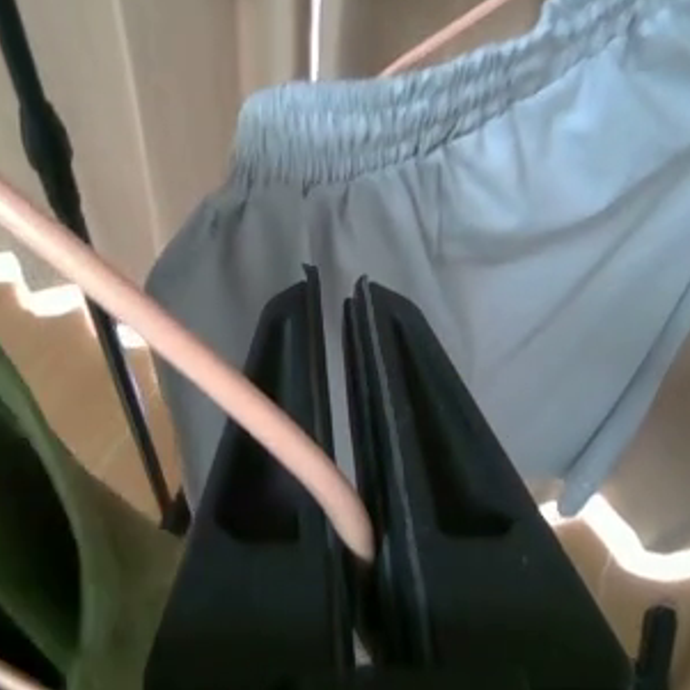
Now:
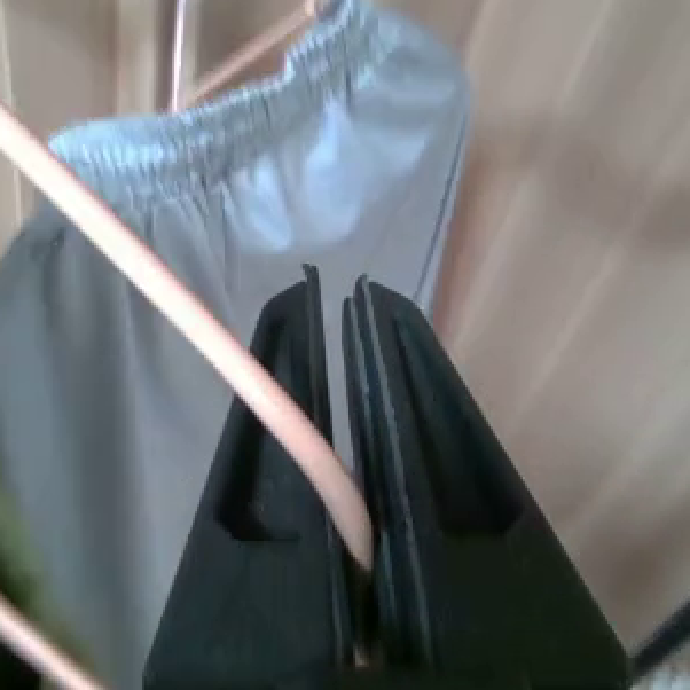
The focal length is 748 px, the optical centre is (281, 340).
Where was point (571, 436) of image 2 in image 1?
out of view
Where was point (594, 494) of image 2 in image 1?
out of view
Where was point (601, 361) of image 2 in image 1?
out of view
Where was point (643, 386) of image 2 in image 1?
out of view
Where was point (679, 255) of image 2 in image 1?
out of view
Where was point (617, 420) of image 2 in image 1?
out of view
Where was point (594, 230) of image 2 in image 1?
out of view
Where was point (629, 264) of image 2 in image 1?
out of view
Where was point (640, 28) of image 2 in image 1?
out of view
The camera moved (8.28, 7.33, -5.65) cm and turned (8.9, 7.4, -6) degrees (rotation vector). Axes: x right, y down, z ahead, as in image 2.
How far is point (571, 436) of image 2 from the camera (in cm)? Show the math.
Match in image 1: out of view, so can't triangulate
Depth by eye ≈ 88.8 cm
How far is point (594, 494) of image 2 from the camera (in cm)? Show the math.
Match in image 1: out of view, so can't triangulate
Depth by eye ≈ 93.0 cm
